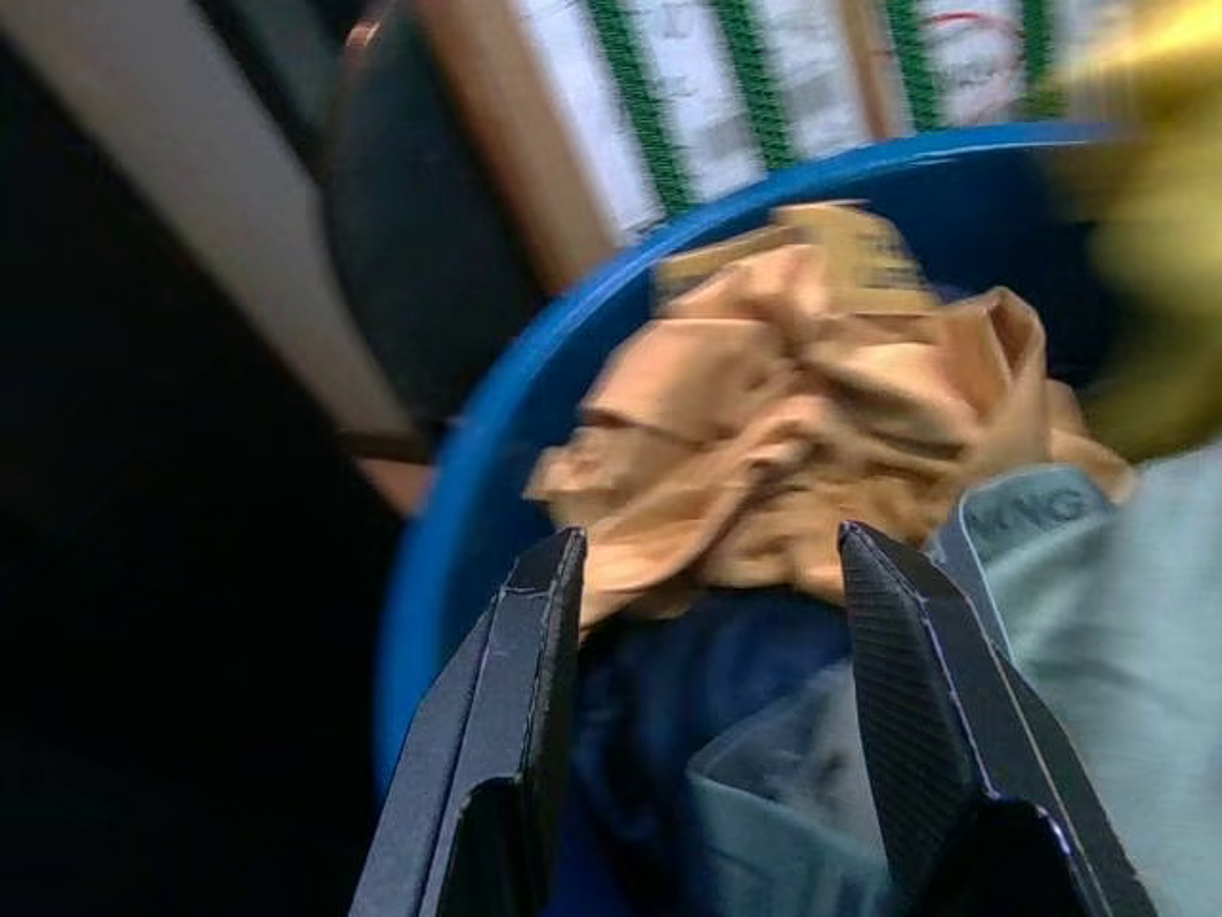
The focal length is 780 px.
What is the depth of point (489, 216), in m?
0.361
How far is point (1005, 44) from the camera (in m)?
0.328
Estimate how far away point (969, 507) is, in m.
0.187
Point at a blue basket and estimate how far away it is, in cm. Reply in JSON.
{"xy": [451, 568], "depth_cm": 23.8}
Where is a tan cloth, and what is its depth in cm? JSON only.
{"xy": [778, 409], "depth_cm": 24.3}
